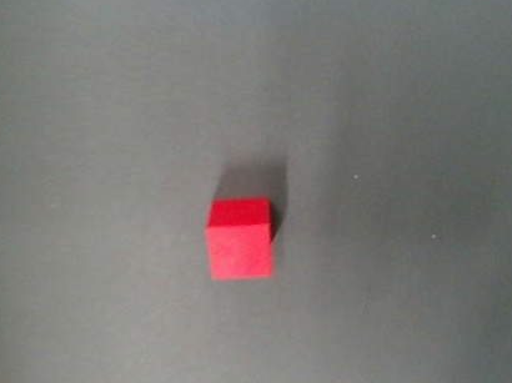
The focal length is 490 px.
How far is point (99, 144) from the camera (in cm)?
28.1
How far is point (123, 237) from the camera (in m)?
0.313
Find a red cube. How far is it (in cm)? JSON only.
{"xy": [240, 226], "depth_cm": 25.7}
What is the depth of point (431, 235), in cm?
30.0
